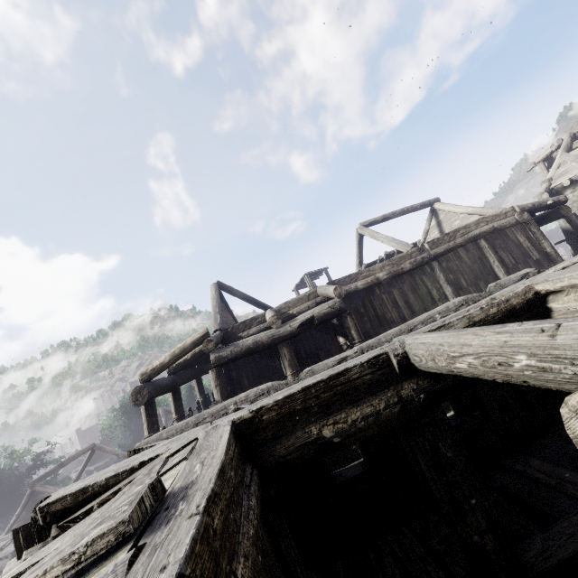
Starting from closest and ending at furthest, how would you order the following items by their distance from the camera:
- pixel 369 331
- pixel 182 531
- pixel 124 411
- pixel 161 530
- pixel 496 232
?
pixel 182 531 < pixel 161 530 < pixel 369 331 < pixel 496 232 < pixel 124 411

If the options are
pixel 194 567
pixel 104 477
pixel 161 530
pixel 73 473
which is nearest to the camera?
pixel 194 567

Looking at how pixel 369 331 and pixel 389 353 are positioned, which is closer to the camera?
pixel 389 353

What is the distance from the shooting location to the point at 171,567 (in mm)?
1115

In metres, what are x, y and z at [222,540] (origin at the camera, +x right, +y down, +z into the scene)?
(-0.36, 1.38, 1.58)

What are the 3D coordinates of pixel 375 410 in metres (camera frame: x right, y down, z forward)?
(0.99, 1.40, 3.33)

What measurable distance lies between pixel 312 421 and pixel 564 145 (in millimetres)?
23634

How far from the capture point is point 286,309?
454 inches

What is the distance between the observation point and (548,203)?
12.6 metres

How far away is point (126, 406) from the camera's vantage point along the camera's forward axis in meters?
42.2

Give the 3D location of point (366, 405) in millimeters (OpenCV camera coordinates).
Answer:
(895, 1356, 3352)

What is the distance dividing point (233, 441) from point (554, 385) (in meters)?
2.60

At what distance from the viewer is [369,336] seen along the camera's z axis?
11328mm

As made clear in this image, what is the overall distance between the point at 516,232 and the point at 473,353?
13272 millimetres

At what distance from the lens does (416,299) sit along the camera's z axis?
11.7m

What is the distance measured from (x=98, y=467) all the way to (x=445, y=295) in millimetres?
54289

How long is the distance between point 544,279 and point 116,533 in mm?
4819

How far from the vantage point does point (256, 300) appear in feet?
57.1

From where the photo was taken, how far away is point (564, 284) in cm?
341

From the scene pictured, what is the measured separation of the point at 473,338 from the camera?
2.40 metres

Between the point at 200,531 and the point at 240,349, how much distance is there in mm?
7683

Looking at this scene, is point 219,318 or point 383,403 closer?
point 383,403

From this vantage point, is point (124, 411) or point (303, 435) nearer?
point (303, 435)
